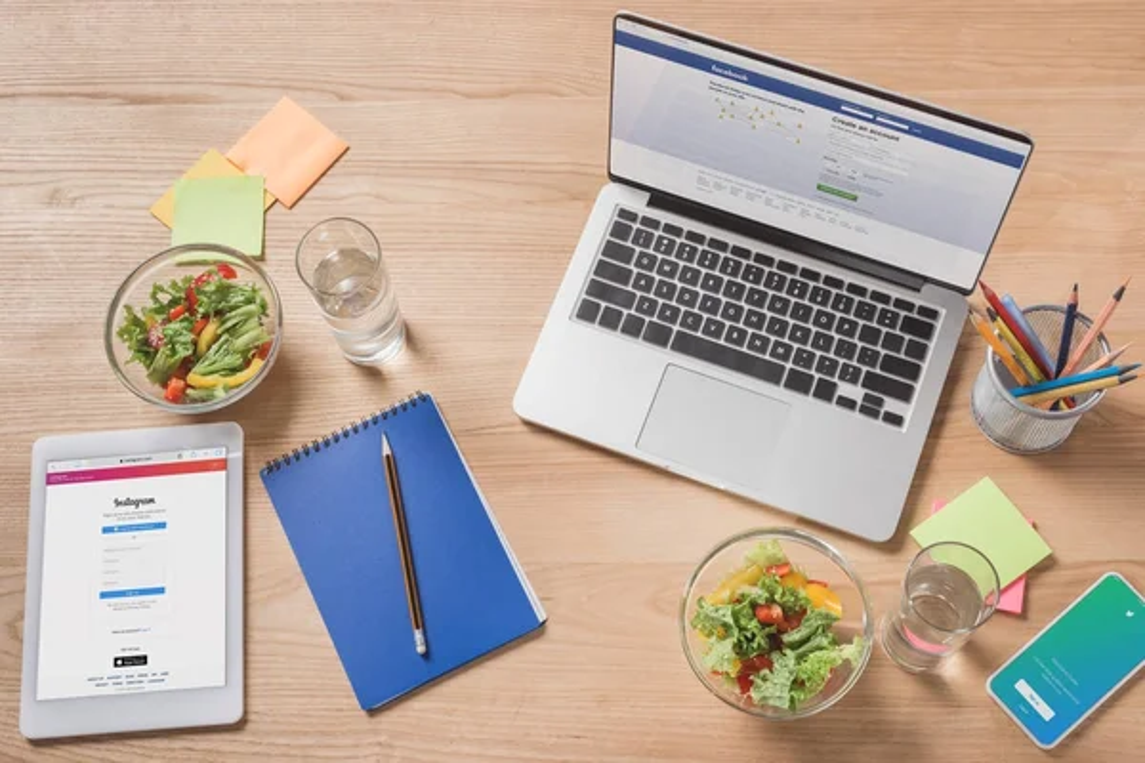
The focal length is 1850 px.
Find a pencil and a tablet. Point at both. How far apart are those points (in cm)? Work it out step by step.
Pencil: at (403, 546), depth ≈ 143.3 cm
Tablet: at (134, 580), depth ≈ 144.0 cm
Difference in the image plane ≈ 21.2 cm
Depth difference = 144.0 − 143.3 = 0.7 cm
Distance = √(difference in the image plane² + depth difference²) = √(21.2² + 0.7²) = 21.2 cm
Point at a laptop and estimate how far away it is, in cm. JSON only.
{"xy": [770, 277], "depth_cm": 147.4}
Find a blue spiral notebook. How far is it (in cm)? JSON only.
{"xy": [369, 554], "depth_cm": 144.1}
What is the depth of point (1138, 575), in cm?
140.7
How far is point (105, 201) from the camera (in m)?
1.554
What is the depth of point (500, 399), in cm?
148.2
